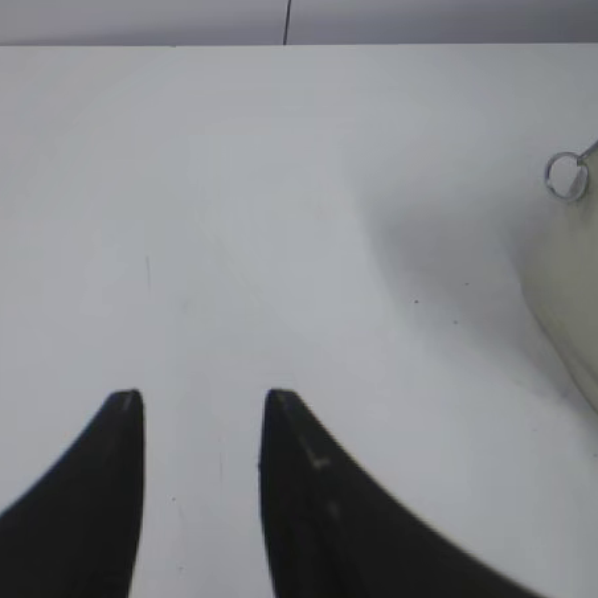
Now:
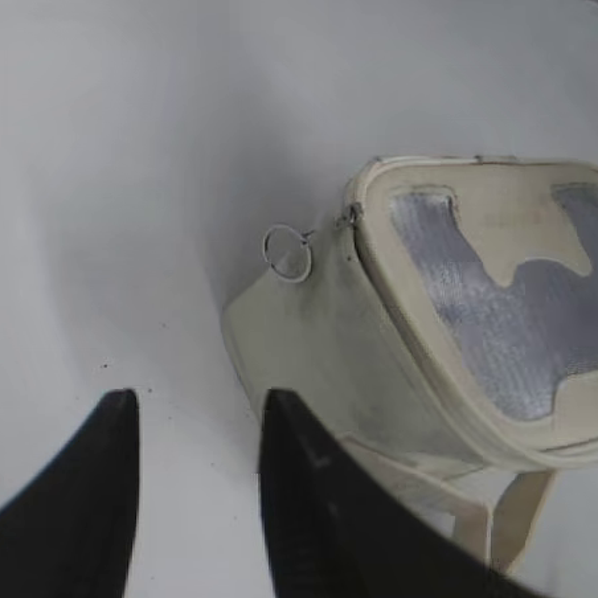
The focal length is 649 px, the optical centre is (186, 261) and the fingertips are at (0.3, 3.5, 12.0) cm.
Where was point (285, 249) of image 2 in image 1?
[565, 176]
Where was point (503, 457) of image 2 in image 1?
out of view
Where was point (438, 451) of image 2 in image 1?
out of view
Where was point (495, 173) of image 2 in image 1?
out of view
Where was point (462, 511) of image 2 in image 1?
out of view
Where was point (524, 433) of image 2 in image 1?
out of view
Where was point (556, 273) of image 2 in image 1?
out of view
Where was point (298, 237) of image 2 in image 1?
[575, 162]
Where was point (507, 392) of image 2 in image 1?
out of view
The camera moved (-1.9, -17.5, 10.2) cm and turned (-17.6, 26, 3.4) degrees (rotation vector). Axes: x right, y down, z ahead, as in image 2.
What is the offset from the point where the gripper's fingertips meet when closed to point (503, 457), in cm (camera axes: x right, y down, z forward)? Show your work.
Same point in image 1: out of view, so can't triangulate
Depth by eye ~ 26.4 cm
Right of the camera ~ 12.7 cm
Down from the camera ~ 7.9 cm
From the fingertips = (right, down, depth) - fingertips = (12.7, 7.9, 26.4) - (0.3, 3.5, 12.0) = (12.4, 4.4, 14.4) cm
Between the fingers? no
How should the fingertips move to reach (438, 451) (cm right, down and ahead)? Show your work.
Same point in image 1: out of view, so can't triangulate
Depth by eye ~ 28.0 cm
Right of the camera = (x - centre x) * depth / focal length = (438 - 186) * 28.0 / 649 = 10.9 cm
Down from the camera = (y - centre y) * depth / focal length = (451 - 261) * 28.0 / 649 = 8.2 cm
From the fingertips = (right, down, depth) - fingertips = (10.9, 8.2, 28.0) - (0.3, 3.5, 12.0) = (10.6, 4.7, 16.0) cm
Between the fingers? no
